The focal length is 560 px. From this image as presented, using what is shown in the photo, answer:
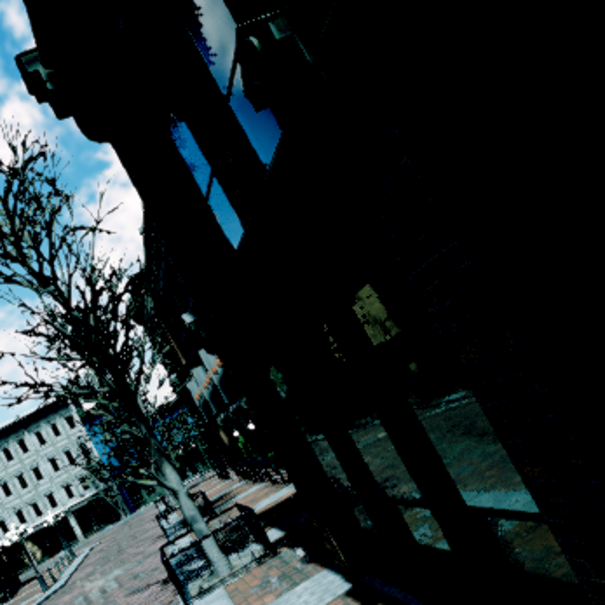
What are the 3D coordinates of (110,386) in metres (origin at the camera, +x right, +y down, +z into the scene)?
(-3.95, 1.76, 10.95)

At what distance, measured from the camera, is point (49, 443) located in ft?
165

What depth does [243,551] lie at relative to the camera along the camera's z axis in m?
11.9

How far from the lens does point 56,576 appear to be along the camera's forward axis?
28.0 metres

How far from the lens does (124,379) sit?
36.9 feet

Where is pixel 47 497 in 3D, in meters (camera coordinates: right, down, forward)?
(-24.53, 18.87, 48.76)

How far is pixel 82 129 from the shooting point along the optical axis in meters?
8.15

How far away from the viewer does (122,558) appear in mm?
22225

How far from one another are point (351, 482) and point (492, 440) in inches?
101

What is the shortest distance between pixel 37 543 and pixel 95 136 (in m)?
51.4

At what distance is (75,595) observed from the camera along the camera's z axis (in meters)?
18.7

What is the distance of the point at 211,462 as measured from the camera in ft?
170

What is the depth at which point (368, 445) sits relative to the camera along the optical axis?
5.32 meters

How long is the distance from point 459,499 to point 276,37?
10.8 feet

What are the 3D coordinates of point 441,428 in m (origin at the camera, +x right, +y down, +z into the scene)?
(0.98, 0.93, 4.02)
